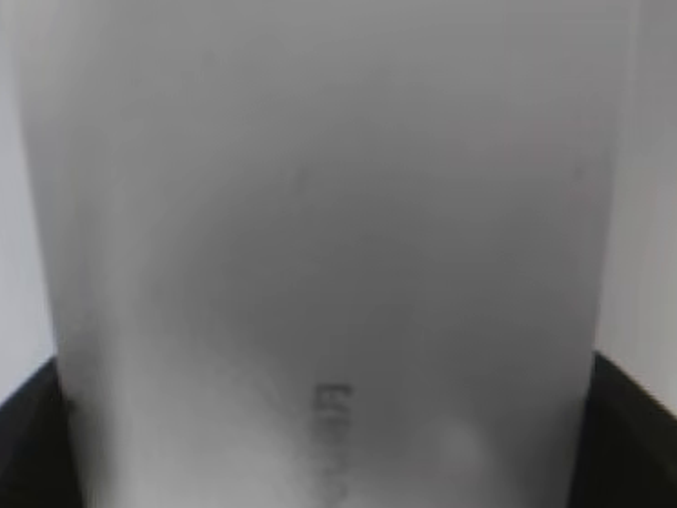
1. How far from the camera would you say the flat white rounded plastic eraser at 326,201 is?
9.3 cm
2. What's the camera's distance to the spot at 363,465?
10.7 cm
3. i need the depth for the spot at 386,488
11.0 cm
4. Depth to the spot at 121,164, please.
9.2 cm
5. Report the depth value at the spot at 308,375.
10.1 cm
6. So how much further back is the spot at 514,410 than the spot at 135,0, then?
2.2 cm
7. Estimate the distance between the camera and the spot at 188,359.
10.0 cm
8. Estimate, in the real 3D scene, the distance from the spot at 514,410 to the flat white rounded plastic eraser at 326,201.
3.5 cm
